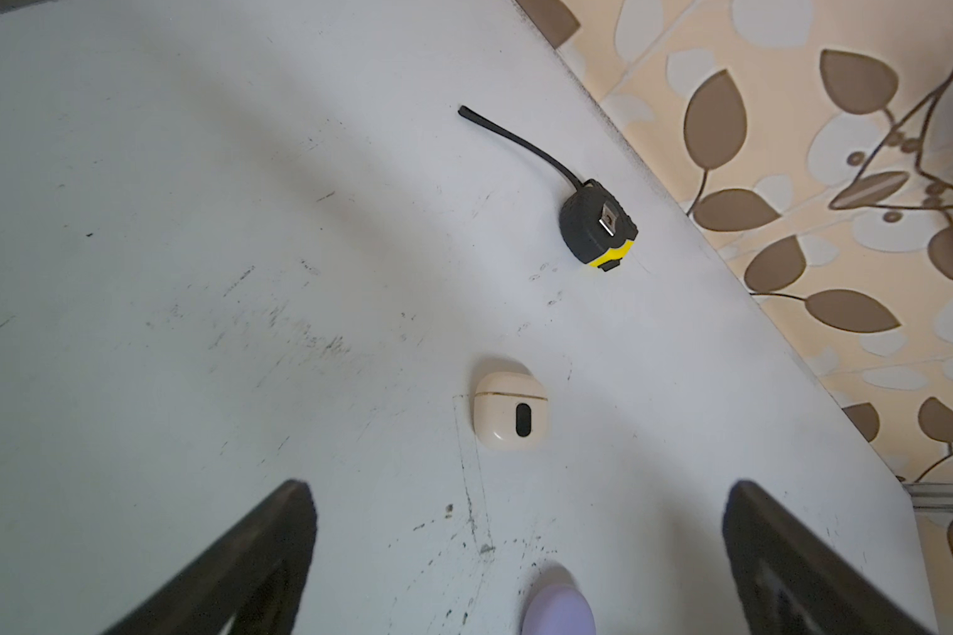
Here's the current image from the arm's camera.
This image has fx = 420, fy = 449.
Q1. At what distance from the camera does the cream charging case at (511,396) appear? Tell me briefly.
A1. Roughly 10.6 inches from the viewpoint.

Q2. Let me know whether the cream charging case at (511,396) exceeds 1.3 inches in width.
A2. Yes.

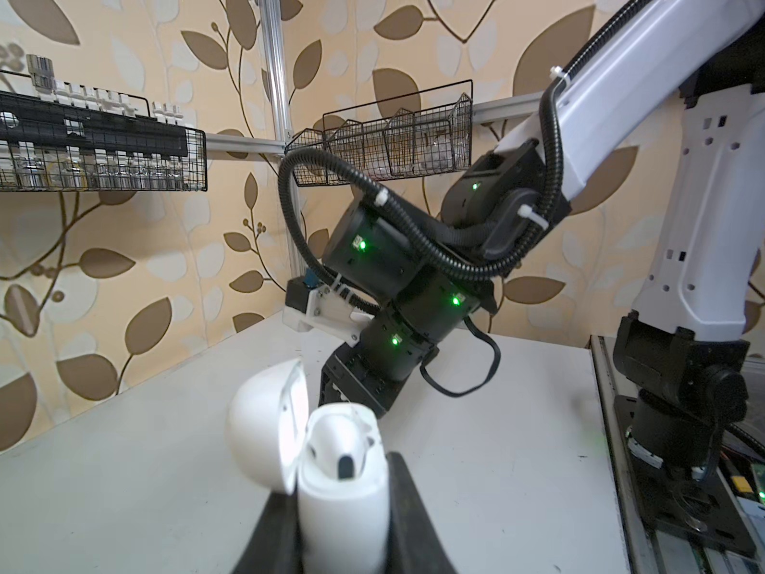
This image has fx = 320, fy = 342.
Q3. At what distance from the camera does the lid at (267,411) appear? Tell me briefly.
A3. Roughly 3.0 inches from the viewpoint.

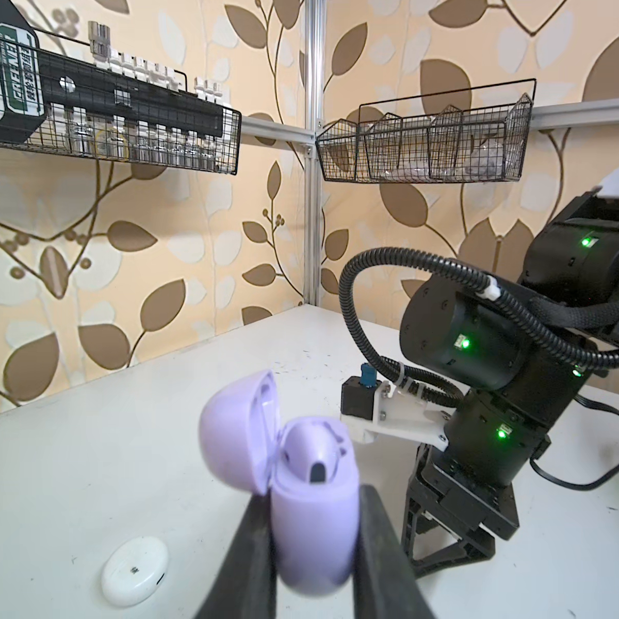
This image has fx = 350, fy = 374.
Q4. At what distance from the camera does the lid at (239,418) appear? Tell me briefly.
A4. Roughly 3.3 inches from the viewpoint.

